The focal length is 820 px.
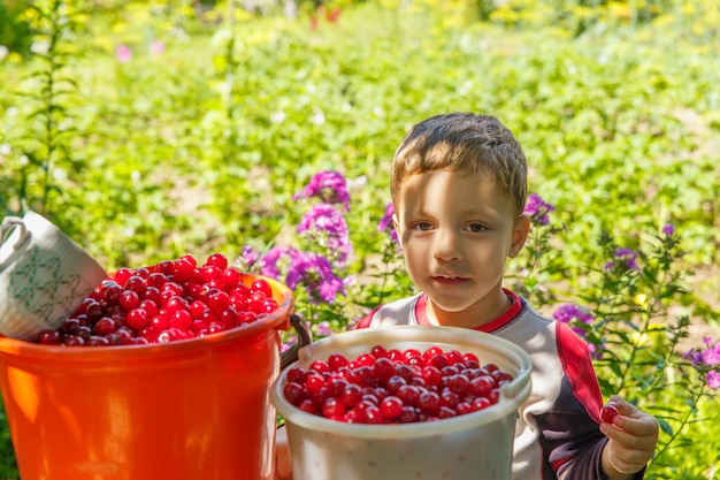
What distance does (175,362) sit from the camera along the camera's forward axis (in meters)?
1.30

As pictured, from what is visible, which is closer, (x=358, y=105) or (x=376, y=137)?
(x=376, y=137)

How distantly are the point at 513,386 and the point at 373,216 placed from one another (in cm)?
271

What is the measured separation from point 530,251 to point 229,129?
2514 millimetres

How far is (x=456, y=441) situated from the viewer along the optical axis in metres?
1.16

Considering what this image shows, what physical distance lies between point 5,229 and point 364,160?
3497mm

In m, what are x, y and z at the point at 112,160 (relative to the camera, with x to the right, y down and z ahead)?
(-1.48, -0.47, 4.91)

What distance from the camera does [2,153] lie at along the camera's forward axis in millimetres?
4898

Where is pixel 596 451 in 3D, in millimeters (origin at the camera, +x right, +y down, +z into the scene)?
(440, 394, 1535)

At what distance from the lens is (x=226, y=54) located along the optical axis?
5.31 metres

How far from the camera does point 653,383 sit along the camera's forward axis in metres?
2.30

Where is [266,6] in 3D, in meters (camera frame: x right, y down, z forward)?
(-1.29, -3.21, 11.33)

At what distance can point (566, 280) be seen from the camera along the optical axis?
12.8ft

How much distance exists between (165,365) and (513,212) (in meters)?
0.76

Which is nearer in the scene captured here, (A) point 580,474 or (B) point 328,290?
(A) point 580,474

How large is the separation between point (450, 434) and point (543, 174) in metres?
3.64

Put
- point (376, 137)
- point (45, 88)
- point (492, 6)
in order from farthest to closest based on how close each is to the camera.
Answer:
1. point (492, 6)
2. point (376, 137)
3. point (45, 88)

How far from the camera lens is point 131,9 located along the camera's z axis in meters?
11.6

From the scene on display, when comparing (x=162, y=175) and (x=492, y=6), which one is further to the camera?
(x=492, y=6)

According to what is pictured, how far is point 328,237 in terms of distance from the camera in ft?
8.20

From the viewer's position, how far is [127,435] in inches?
51.9

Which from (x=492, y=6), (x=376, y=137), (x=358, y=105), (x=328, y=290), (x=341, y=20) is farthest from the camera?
(x=492, y=6)

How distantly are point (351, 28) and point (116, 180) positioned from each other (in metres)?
6.89
